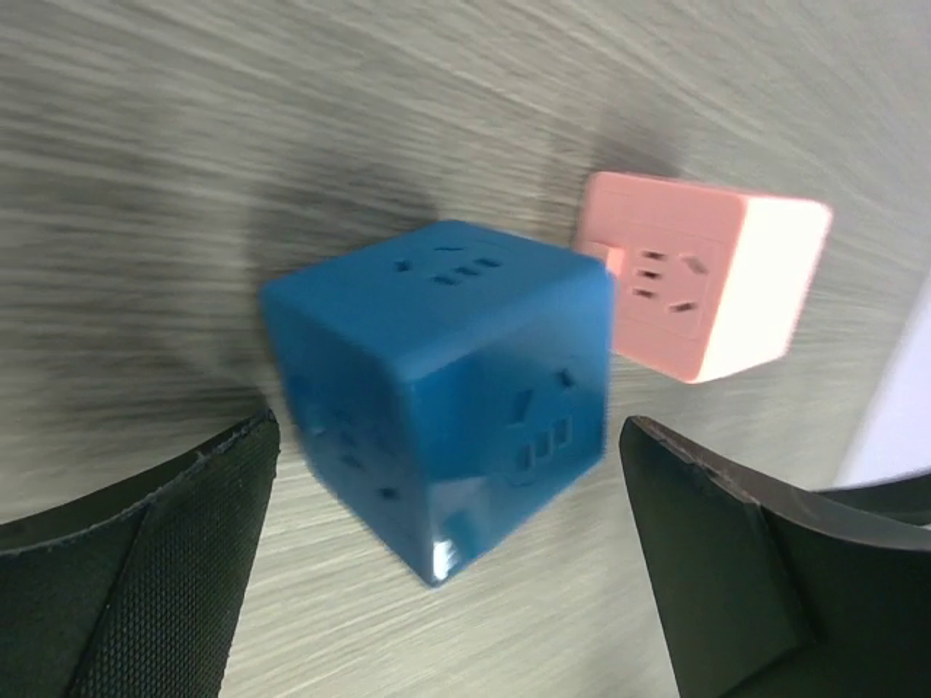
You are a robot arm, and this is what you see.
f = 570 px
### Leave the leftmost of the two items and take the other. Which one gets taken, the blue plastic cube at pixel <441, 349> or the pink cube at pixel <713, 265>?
the pink cube

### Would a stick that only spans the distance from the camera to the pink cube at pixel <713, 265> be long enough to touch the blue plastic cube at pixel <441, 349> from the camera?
yes

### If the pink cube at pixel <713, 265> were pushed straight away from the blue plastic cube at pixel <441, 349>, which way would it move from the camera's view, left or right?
right

